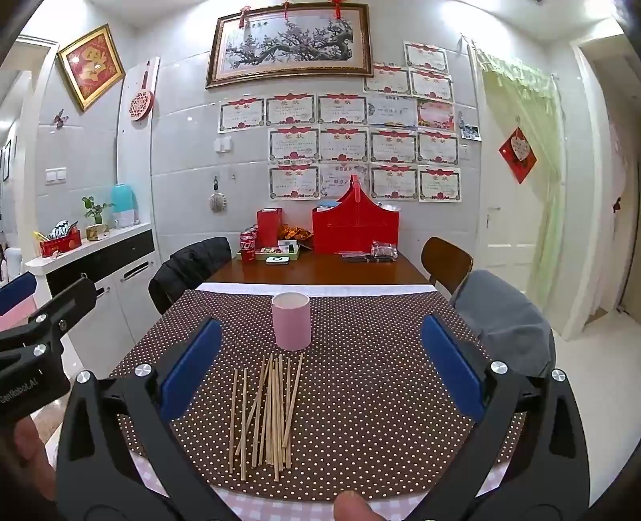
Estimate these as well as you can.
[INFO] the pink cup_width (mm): 78
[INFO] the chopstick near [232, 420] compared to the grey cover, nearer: chopstick
